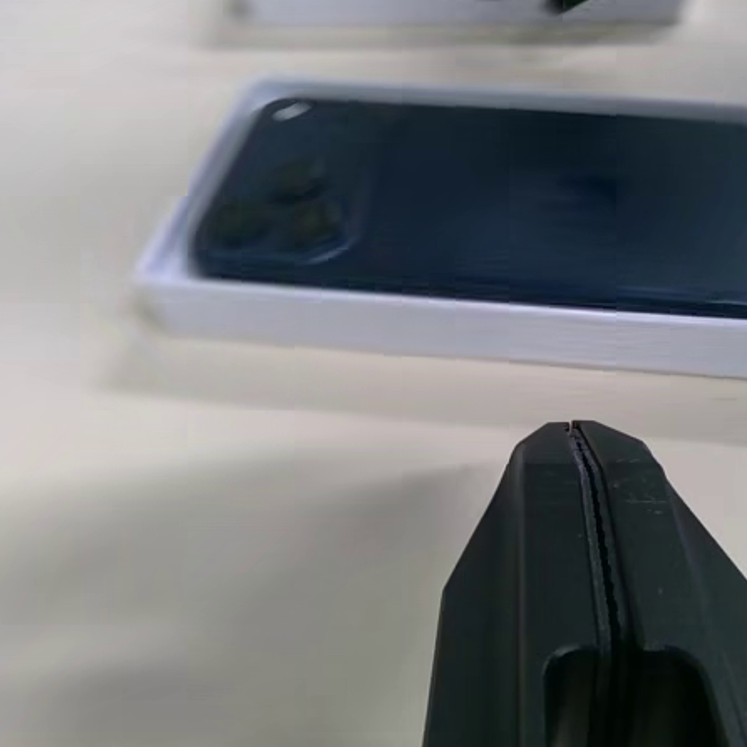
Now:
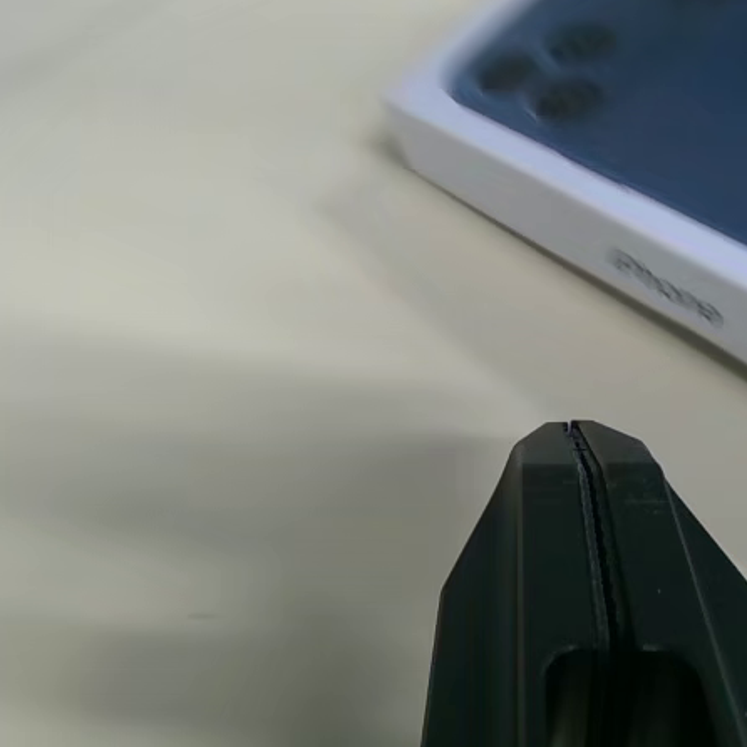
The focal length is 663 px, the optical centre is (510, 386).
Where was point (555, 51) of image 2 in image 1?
moved
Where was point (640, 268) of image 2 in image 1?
moved
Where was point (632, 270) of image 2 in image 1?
moved
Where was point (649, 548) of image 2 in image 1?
on the gripper
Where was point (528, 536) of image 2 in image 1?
on the gripper
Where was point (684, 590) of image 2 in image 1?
on the gripper
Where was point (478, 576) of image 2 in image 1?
on the gripper
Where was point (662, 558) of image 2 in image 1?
on the gripper
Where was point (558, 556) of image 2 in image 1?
on the gripper
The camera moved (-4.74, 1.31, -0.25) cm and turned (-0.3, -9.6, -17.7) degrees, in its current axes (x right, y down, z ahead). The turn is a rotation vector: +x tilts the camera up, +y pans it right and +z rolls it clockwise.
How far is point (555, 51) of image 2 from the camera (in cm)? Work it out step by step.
In image 1: it moved, so can't triangulate
Depth ≈ 15.3 cm
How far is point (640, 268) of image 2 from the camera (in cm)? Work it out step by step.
In image 1: it moved, so can't triangulate
Depth ≈ 13.9 cm
